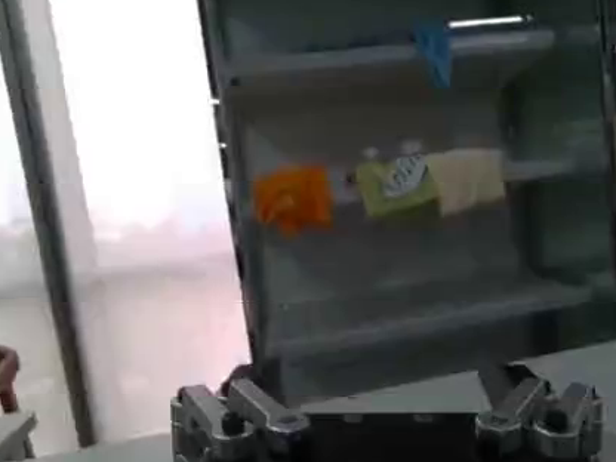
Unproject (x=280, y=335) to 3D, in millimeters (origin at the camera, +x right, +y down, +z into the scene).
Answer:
(-70, 278, 1301)

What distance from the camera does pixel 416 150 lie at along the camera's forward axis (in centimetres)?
160.9

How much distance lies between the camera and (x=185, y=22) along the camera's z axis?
1.730 meters

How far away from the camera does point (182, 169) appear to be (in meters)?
1.750

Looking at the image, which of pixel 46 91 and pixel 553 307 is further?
pixel 46 91

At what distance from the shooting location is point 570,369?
0.652 m

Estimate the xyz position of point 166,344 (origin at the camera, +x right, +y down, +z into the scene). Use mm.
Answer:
(-502, 407, 1780)

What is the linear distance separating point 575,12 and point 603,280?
0.703 meters

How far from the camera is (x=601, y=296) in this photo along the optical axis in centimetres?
126.8

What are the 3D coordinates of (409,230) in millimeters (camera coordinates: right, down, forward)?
(336, -2, 1589)

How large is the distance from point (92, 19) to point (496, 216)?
1.517m

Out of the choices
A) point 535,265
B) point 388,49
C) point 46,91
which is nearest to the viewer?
point 388,49

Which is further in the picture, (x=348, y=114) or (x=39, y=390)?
(x=39, y=390)

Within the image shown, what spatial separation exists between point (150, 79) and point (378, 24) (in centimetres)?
79.4

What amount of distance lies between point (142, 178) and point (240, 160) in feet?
1.346

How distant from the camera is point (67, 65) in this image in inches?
68.22

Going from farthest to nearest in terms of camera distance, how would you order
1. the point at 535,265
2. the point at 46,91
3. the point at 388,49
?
the point at 46,91, the point at 535,265, the point at 388,49

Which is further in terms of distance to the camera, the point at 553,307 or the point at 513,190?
the point at 513,190

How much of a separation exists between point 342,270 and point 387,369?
0.360 meters

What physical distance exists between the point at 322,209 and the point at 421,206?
0.819 feet

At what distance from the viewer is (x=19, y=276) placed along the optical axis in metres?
1.772

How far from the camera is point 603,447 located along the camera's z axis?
0.459 m

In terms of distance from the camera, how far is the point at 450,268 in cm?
160.6
